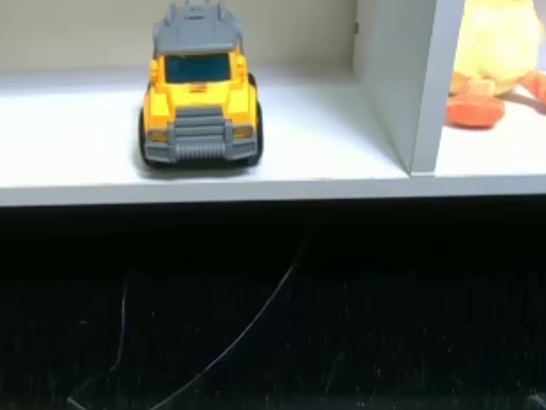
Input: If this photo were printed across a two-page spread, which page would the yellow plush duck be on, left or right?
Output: right
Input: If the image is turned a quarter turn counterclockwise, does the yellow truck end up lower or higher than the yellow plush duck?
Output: lower
